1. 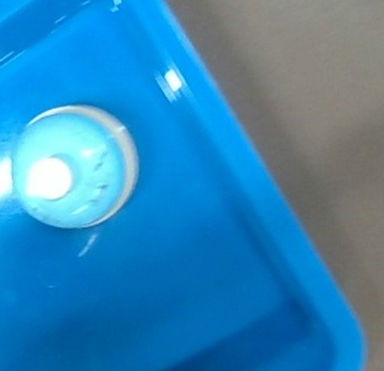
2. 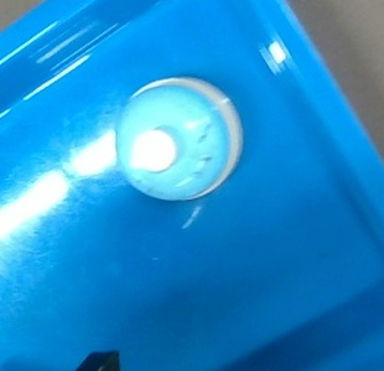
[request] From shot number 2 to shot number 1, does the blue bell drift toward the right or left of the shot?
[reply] Left.
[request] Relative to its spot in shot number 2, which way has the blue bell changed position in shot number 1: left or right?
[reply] Left.
